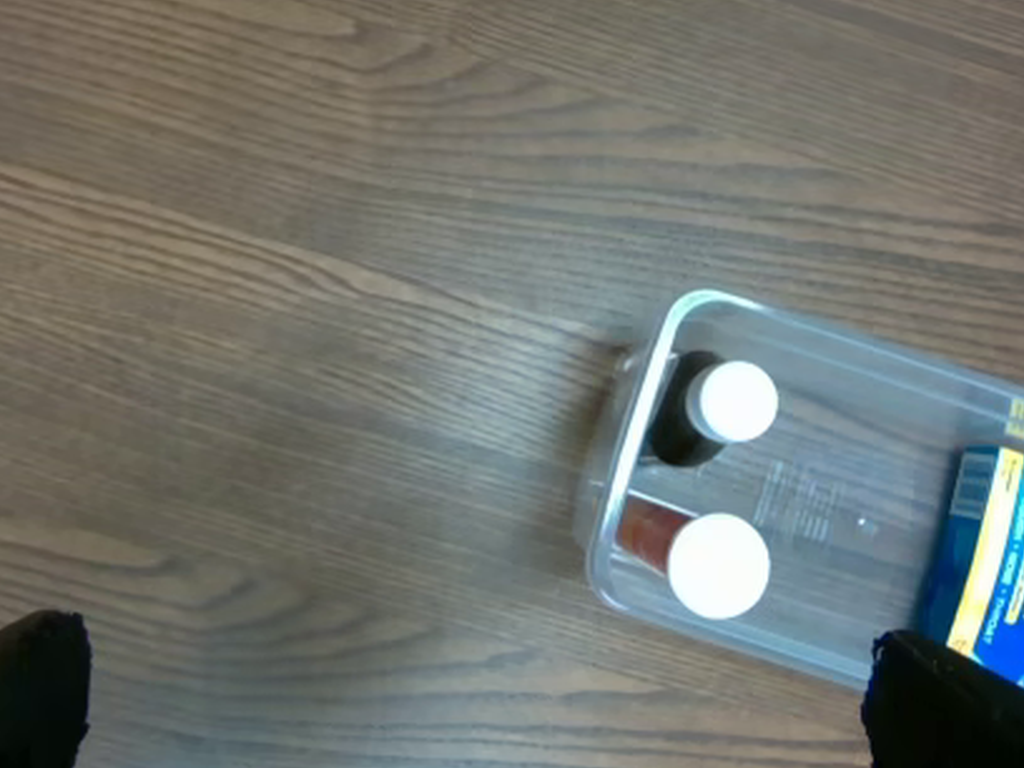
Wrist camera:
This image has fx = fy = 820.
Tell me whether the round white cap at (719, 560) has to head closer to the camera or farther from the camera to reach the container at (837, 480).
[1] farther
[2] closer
[1]
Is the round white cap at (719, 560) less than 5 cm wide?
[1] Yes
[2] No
[1]
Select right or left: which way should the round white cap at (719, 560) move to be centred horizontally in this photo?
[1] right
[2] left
[2]
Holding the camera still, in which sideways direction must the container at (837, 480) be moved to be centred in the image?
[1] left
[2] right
[1]
